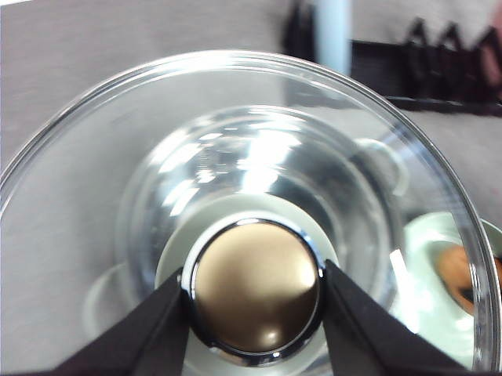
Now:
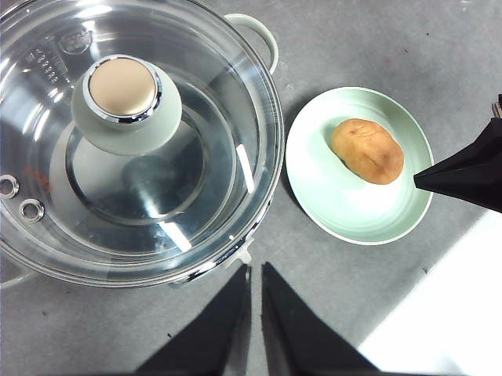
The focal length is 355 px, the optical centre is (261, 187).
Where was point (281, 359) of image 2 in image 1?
on the gripper
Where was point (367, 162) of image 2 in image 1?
hidden
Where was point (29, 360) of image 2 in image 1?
out of view
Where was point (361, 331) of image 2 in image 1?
out of view
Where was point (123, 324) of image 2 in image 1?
out of view
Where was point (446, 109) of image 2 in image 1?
out of view
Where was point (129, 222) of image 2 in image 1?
hidden
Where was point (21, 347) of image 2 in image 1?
out of view
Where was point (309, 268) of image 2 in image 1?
out of view
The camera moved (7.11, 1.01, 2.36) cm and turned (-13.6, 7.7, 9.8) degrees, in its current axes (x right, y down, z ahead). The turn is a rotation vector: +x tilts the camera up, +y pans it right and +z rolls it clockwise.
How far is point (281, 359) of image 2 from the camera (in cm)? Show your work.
Same point in image 1: it moves with the camera, so can't triangulate
Depth ~ 7.9 cm
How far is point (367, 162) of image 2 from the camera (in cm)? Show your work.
Same point in image 1: hidden, so can't triangulate
Depth ~ 43.2 cm
